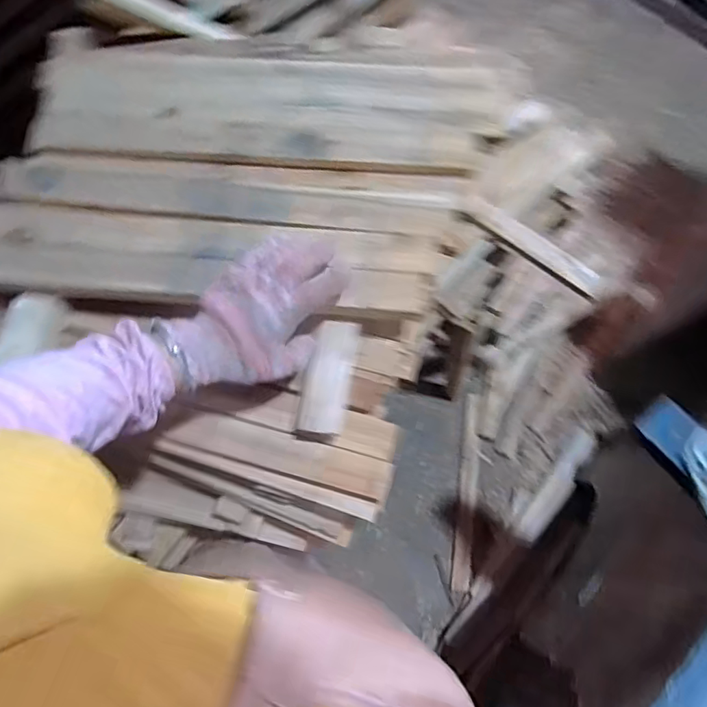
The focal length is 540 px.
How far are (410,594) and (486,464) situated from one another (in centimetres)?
36.4

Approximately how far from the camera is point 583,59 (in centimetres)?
204.2

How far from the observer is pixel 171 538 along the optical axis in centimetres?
79.5

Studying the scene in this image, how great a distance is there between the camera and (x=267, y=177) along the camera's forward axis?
1.943ft

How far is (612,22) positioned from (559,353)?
1.358 m

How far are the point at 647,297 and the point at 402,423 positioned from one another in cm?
79.6

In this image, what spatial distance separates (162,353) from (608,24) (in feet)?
7.244

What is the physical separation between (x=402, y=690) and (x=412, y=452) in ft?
3.771

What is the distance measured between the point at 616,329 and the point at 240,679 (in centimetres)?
138.7

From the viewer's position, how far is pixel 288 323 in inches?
19.11

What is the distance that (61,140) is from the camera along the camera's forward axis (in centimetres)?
60.6

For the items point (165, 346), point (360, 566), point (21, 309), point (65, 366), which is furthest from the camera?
point (360, 566)

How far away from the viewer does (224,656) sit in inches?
8.22

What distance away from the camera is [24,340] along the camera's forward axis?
0.588m

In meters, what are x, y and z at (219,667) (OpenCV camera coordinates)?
(-0.051, 0.119, 0.203)

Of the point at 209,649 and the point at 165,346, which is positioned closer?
the point at 209,649

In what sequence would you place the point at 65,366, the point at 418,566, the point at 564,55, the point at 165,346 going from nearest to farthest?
the point at 65,366
the point at 165,346
the point at 418,566
the point at 564,55

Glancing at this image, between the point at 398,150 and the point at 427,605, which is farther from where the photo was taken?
the point at 427,605

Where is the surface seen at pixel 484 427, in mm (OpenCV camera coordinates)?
(340, 194, 1393)

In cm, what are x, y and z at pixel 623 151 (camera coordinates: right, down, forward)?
(86.8, -65.2, 172.4)

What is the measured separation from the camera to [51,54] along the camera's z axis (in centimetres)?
64.1

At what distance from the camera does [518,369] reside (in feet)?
4.654

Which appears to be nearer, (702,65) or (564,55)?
(702,65)
